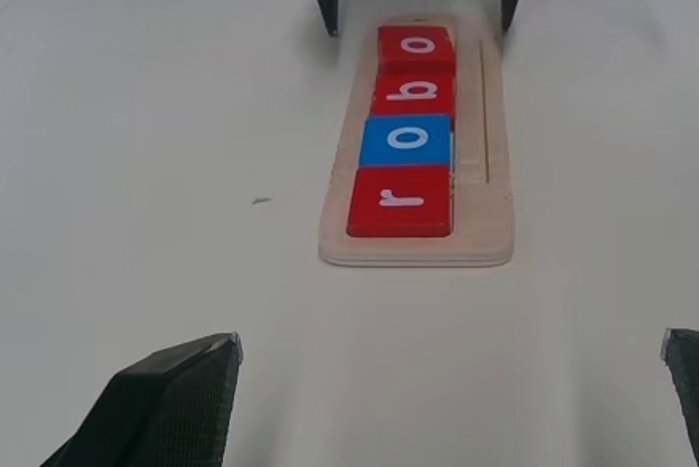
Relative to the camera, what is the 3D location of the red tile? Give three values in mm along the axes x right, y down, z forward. (-2, -28, 192)
